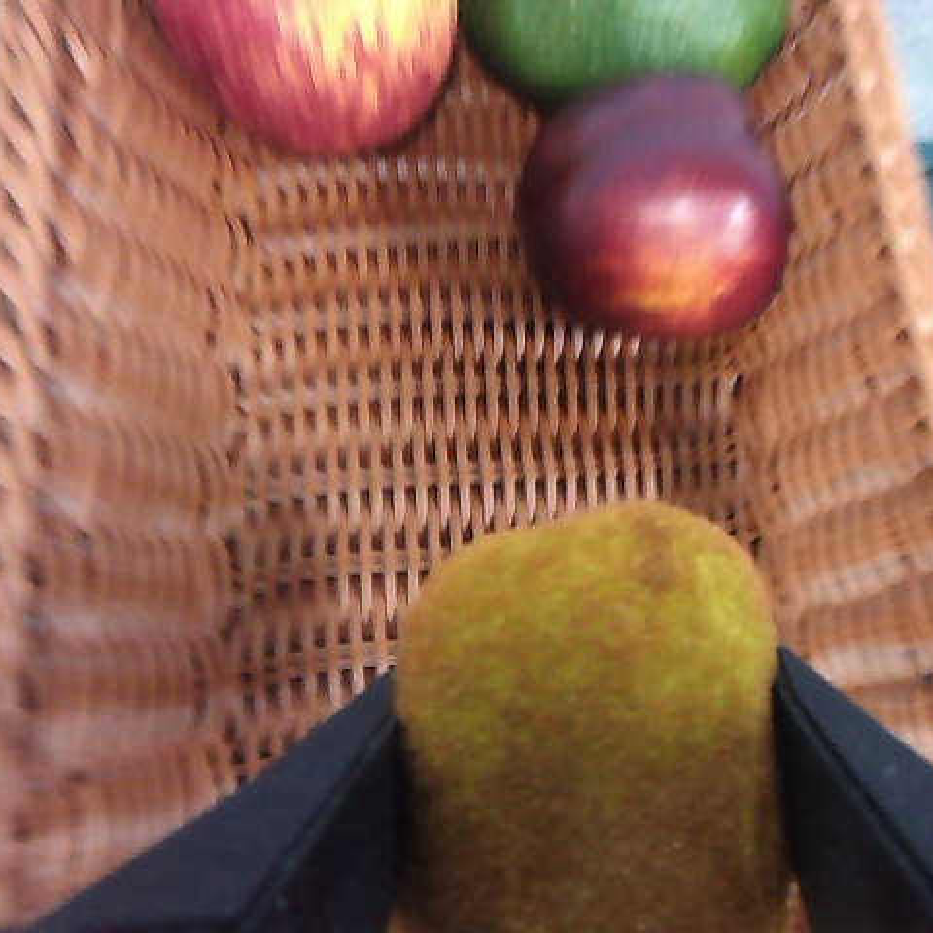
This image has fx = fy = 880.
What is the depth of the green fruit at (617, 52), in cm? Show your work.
Real size ≈ 7.8 cm
Opposite edges: (477, 52), (776, 52)
Size in the image = 776 - 477 = 299 px
Distance = focal length · real size / size in the image = 880 · 7.8 / 299 = 23.0 cm
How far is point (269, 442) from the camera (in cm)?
21.7
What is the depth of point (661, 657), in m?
0.093
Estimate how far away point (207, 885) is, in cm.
7.2
